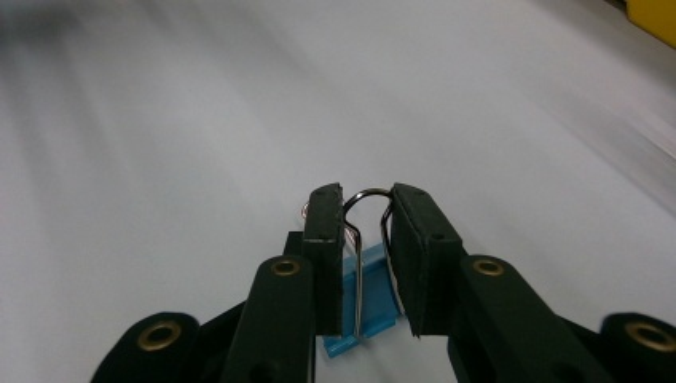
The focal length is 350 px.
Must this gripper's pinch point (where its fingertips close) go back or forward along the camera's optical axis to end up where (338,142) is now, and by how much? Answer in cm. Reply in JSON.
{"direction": "forward", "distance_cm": 5.5}

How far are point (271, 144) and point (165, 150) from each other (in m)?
0.050

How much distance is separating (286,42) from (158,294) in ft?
0.495

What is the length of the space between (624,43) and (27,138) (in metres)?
0.333

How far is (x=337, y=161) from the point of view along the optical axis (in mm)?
163

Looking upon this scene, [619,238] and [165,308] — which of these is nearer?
[165,308]

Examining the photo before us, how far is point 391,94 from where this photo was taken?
0.607 ft

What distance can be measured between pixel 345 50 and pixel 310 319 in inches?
7.02

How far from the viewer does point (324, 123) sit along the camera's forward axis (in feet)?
0.569

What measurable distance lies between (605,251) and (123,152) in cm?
21.7

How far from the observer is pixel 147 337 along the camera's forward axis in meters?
0.057

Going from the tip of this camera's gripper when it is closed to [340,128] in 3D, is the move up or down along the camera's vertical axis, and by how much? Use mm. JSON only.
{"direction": "up", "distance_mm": 38}

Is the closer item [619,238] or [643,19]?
[619,238]

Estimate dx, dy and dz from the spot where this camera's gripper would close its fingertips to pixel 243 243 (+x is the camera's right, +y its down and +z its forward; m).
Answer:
(-0.047, 0.015, 0.029)

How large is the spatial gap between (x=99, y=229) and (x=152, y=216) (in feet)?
0.068

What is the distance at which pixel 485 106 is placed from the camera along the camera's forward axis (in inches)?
7.21

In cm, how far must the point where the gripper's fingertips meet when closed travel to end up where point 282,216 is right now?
4.8

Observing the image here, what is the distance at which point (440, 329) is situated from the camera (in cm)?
7.5

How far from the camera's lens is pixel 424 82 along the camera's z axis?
19.1cm

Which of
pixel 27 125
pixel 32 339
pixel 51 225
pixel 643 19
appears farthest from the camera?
pixel 643 19

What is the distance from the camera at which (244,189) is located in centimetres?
15.3

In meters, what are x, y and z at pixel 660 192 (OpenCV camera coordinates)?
(0.150, 0.000, 0.160)

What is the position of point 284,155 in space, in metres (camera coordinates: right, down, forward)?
(-0.025, -0.017, 0.163)

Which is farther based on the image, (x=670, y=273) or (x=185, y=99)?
(x=185, y=99)

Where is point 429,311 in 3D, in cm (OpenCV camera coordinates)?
(2.0, 2.6, 7.4)

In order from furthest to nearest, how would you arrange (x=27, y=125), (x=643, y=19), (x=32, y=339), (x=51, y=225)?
(x=643, y=19) > (x=27, y=125) > (x=51, y=225) > (x=32, y=339)

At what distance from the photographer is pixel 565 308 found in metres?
0.132
